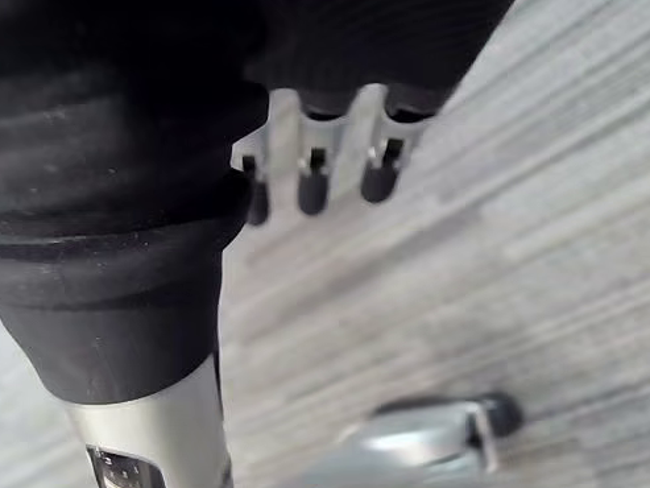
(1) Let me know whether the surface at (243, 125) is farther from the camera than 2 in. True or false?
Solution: True
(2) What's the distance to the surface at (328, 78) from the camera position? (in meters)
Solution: About 0.087 m
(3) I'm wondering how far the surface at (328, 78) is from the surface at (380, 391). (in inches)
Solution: About 18.7 in
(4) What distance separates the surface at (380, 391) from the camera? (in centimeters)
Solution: About 50.1 cm
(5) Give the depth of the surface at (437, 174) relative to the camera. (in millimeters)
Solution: About 529 mm
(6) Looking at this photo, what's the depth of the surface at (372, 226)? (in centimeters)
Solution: About 55.4 cm
